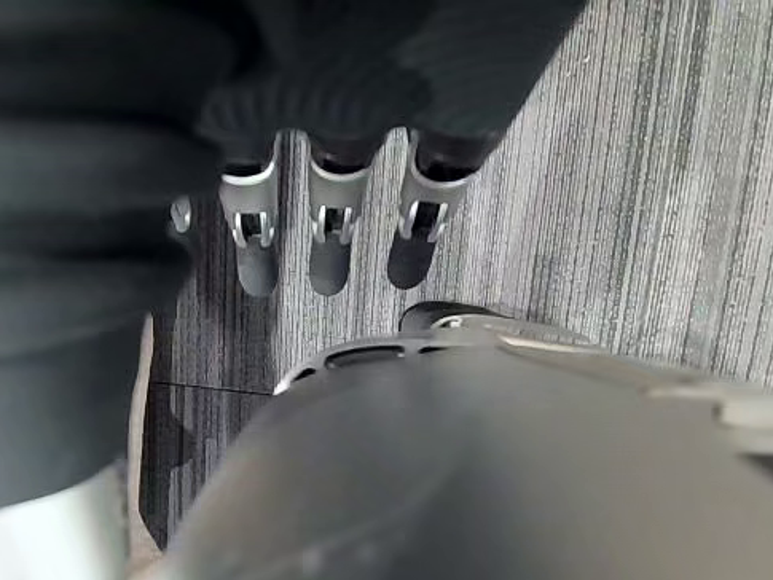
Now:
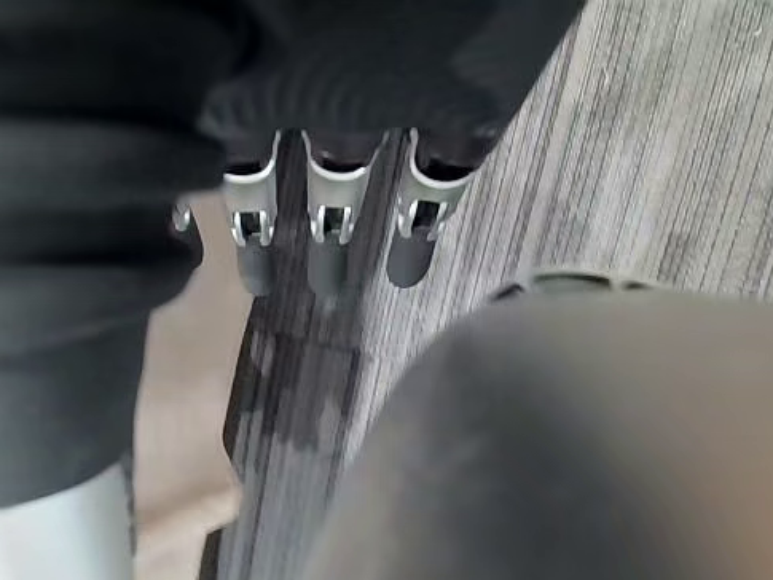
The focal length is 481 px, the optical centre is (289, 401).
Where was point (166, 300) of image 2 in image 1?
on the gripper
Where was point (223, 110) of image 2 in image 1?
on the gripper
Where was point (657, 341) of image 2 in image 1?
hidden
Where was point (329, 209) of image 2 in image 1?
on the gripper
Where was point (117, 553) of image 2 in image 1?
on the gripper
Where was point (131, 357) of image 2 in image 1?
on the gripper
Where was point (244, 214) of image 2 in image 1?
on the gripper
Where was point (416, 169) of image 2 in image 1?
on the gripper
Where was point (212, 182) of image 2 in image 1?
on the gripper
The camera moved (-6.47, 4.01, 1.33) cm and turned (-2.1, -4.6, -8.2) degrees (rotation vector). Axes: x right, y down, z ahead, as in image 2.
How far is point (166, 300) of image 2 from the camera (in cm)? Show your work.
Same point in image 1: it moves with the camera, so can't triangulate
Depth by eye ≈ 6.1 cm
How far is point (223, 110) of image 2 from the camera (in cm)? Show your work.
Same point in image 1: it moves with the camera, so can't triangulate
Depth by eye ≈ 6.3 cm
